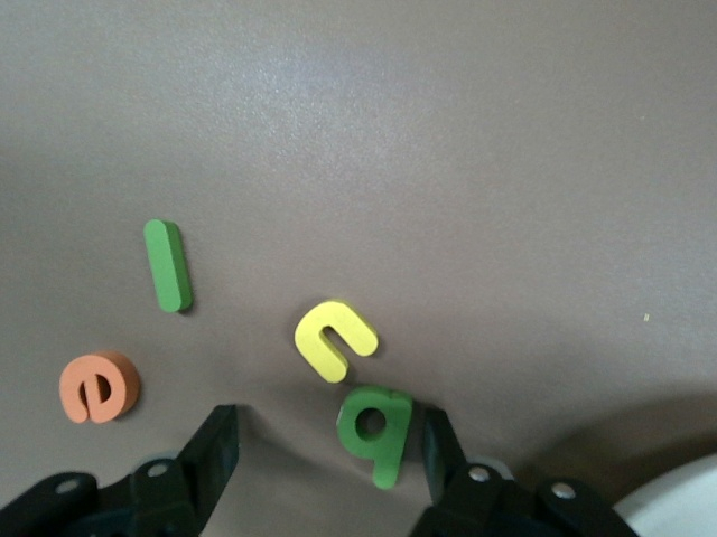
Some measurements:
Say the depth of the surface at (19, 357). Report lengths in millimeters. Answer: 163 mm.
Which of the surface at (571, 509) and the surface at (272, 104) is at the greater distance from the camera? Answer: The surface at (272, 104).
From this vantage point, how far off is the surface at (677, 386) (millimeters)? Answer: 144 mm.
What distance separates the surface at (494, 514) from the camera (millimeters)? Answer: 99 mm.
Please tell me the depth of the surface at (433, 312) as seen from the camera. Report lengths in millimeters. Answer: 150 mm.
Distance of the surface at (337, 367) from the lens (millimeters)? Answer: 147 mm.
